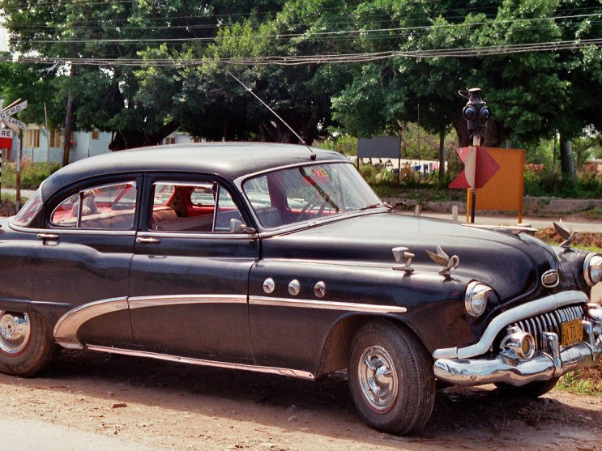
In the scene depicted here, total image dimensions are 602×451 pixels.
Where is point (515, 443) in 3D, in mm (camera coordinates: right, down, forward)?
(1254, 1273, 5519)

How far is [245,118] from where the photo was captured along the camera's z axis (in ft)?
148

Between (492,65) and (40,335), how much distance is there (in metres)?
26.8

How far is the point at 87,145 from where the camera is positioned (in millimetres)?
71527

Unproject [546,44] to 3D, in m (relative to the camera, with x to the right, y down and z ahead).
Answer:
(8.00, -5.89, 30.54)

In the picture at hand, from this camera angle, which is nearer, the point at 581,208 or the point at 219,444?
the point at 219,444

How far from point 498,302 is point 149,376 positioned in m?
3.07

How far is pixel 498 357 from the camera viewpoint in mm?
5264

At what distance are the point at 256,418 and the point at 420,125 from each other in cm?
3087

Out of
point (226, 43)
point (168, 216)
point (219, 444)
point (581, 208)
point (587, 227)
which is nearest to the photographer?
point (219, 444)

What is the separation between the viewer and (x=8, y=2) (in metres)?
49.9

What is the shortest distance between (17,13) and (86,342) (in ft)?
151

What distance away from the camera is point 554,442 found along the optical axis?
555 cm

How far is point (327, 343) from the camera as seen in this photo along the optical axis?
5.74 metres

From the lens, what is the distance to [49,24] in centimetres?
4799

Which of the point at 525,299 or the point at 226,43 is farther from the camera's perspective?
the point at 226,43

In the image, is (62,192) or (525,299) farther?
(62,192)

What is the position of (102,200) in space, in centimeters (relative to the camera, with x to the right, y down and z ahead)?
(-146, -18, 686)

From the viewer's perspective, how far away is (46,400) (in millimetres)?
6406

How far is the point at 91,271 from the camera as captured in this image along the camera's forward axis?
6.66 m

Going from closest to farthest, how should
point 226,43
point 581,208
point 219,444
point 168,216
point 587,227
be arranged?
point 219,444, point 168,216, point 587,227, point 581,208, point 226,43

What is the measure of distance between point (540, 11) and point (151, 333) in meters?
27.0

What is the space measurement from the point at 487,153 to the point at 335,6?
2781cm
